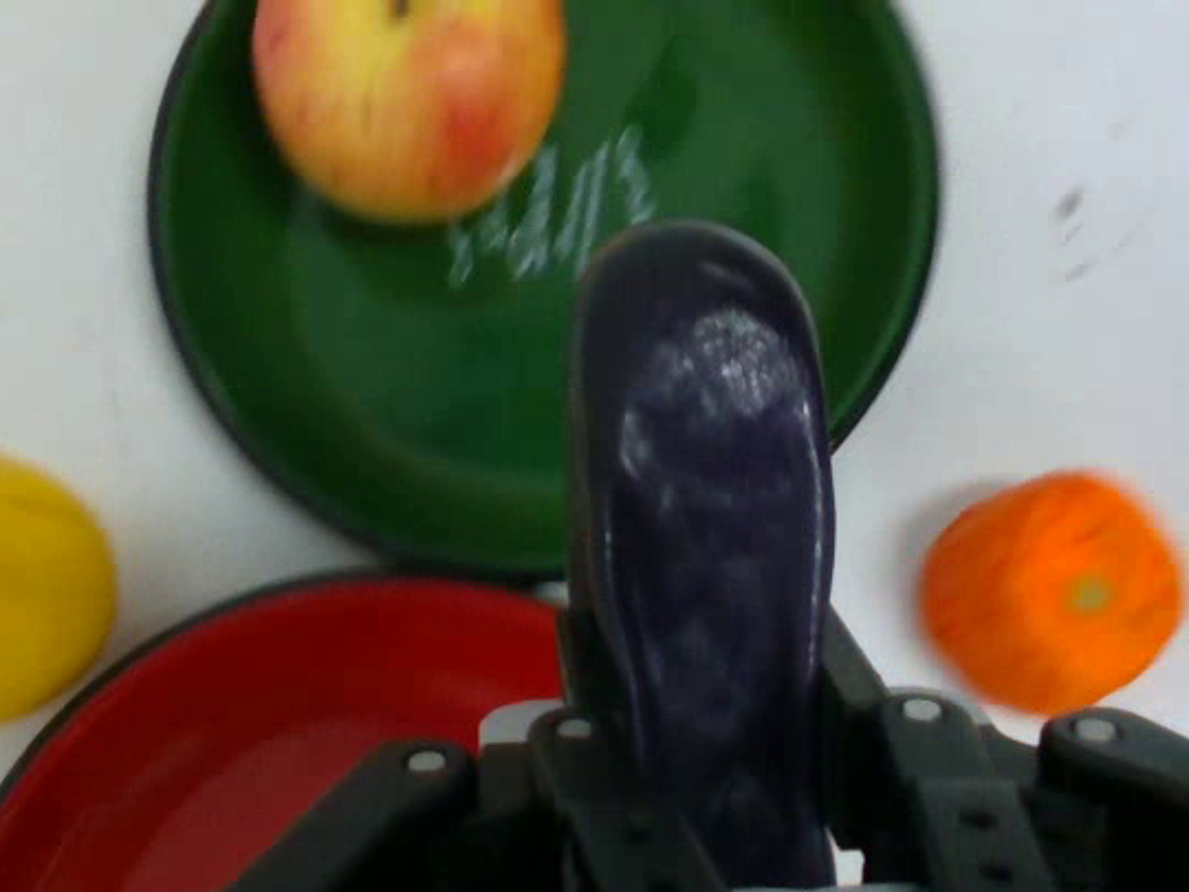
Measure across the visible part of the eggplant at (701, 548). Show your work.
Actual span ≈ 8.0 cm
Edges: (701, 223), (701, 827)
Span in the image = 827 − 223 = 604 px
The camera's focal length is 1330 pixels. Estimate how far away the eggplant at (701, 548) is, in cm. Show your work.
Distance from the camera = focal length × actual span / span in the image = 1330 × 8.0 / 604 = 17.6 cm
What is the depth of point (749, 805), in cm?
17.0
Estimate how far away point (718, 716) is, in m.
0.170
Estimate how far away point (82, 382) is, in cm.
40.2
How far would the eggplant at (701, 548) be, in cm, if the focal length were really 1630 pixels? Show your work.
Distance from the camera = focal length × actual span / span in the image = 1630 × 8.0 / 604 = 21.6 cm
